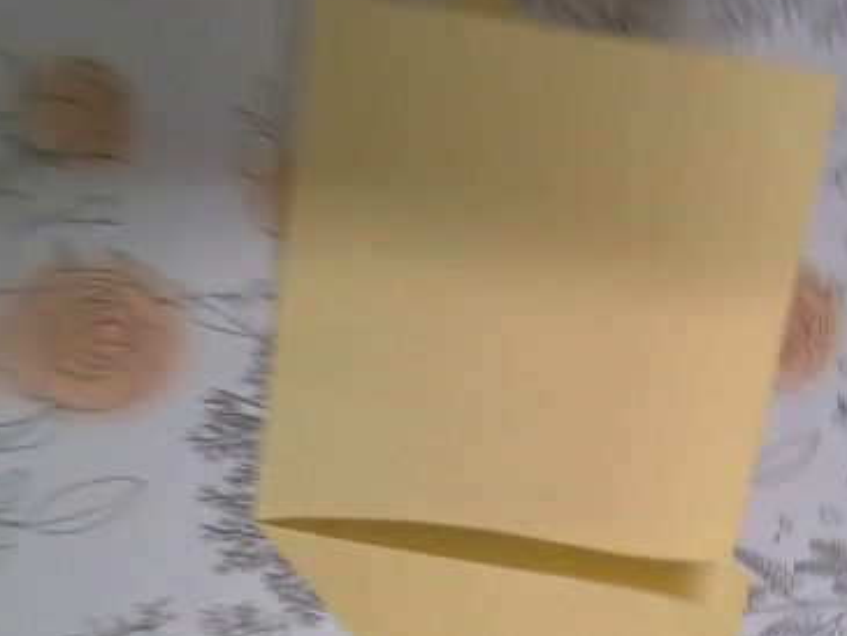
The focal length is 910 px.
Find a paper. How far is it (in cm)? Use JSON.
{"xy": [551, 226], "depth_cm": 17.2}
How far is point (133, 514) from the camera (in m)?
0.169
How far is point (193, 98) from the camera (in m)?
0.164
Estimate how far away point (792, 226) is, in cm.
17.0
